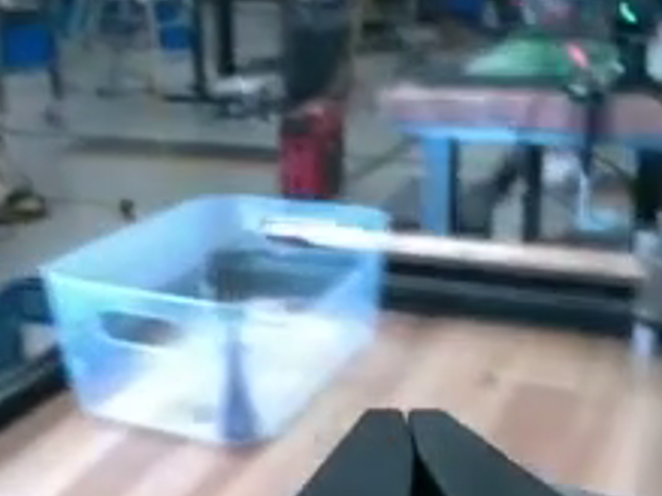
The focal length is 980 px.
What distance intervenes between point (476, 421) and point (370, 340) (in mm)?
127

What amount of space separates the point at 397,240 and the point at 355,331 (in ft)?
0.726

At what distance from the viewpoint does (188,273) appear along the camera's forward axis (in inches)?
25.54

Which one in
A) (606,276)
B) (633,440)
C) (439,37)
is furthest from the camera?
(439,37)

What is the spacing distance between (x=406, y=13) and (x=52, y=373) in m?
4.911

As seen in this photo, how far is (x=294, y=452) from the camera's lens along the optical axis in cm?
49.7

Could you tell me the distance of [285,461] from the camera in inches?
19.29

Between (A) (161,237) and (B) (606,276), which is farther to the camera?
(B) (606,276)

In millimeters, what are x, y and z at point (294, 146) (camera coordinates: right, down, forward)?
(-168, -462, 4532)

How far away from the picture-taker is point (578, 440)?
0.508m

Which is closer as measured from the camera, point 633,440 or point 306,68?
point 633,440

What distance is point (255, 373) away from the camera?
498mm

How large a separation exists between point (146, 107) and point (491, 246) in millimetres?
4968

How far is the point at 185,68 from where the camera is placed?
5.552 m

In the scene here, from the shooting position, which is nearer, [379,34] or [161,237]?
[161,237]

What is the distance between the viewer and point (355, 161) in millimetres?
4827

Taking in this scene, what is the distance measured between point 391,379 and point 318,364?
50 millimetres

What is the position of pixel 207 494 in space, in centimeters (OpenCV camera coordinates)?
(-5.9, 11.7, 45.9)

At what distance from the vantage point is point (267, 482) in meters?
0.471

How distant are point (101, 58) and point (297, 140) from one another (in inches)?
62.15

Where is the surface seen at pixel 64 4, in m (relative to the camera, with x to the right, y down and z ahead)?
(-1.468, -1.339, 5.435)

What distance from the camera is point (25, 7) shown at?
5393 mm

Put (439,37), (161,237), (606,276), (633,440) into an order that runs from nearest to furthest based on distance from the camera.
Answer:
1. (633,440)
2. (161,237)
3. (606,276)
4. (439,37)
